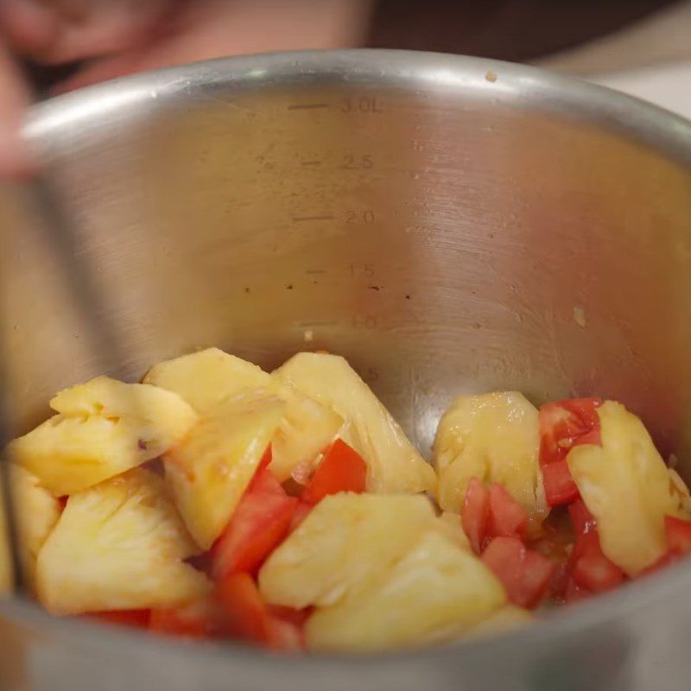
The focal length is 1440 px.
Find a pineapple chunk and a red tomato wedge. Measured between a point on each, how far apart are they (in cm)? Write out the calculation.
Pineapple chunk: at (344, 546), depth ≈ 35.0 cm
Red tomato wedge: at (254, 527), depth ≈ 37.2 cm
Difference across the image ≈ 2.3 cm
Depth difference = 37.2 - 35.0 = 2.2 cm
Straight-line distance = √(difference across the image² + depth difference²) = √(2.3² + 2.2²) = 3.2 cm
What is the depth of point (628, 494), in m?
0.373
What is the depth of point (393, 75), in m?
0.400
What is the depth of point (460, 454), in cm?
41.5
